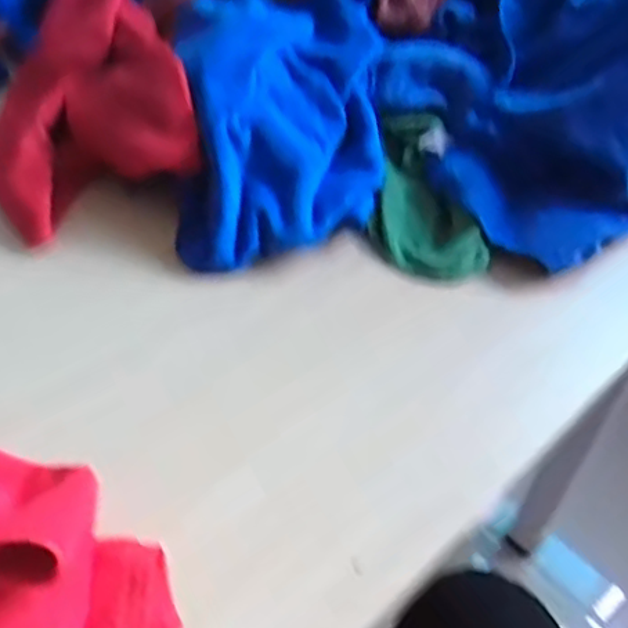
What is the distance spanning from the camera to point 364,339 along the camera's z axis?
63.4cm

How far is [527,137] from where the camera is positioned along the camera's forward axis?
0.645 meters

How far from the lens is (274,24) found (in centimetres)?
69.5

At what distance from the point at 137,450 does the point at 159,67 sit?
11.96 inches

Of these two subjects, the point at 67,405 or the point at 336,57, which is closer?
the point at 67,405

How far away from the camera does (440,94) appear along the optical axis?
2.257 feet

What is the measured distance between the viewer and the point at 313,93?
65.5cm

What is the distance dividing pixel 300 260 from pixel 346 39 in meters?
0.224

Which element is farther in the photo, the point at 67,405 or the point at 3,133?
the point at 3,133

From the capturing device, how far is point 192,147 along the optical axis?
602mm

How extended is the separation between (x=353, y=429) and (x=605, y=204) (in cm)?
27.0

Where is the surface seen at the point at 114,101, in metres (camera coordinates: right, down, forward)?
(-0.161, -0.171, 0.627)

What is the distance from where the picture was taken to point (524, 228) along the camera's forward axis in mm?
615

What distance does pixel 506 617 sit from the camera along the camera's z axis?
0.615 metres

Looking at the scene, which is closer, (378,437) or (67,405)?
(67,405)

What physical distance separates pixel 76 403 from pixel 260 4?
393 mm

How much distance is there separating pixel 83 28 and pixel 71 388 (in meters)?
0.335

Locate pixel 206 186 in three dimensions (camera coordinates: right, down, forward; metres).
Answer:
(-0.083, -0.099, 0.602)

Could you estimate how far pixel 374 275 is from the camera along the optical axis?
620 millimetres

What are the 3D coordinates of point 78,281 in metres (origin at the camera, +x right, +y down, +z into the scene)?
(-0.180, -0.025, 0.594)

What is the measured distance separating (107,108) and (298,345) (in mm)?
246
